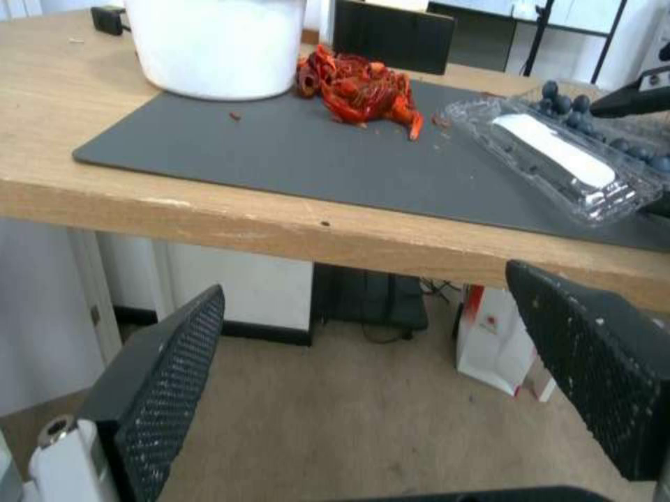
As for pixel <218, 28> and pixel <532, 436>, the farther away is pixel <532, 436>.
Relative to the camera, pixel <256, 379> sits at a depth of 107 cm.
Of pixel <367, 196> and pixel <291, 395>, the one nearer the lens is pixel <367, 196>.
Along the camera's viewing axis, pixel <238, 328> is 115 cm out.
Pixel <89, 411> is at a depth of 7 cm.
